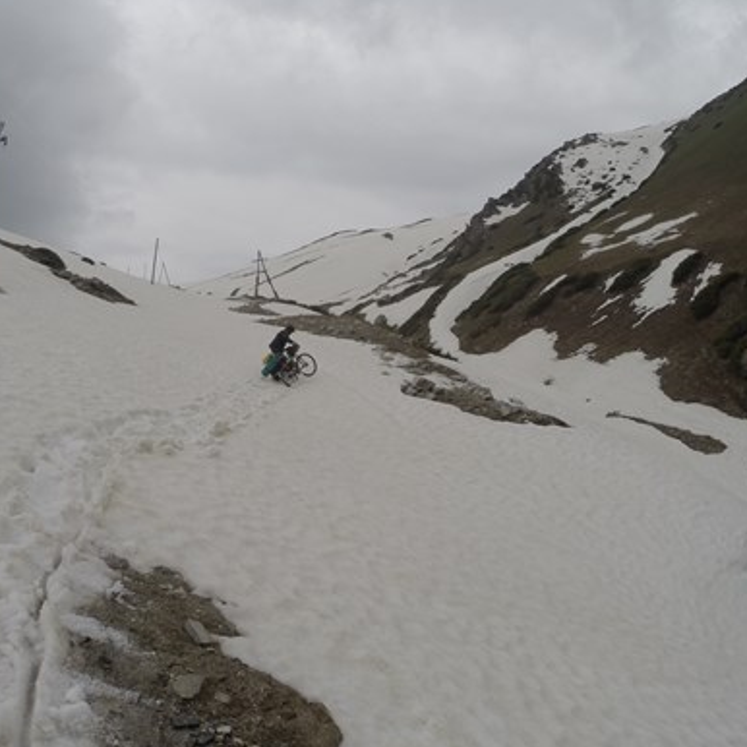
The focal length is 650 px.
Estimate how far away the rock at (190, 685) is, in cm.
692.0
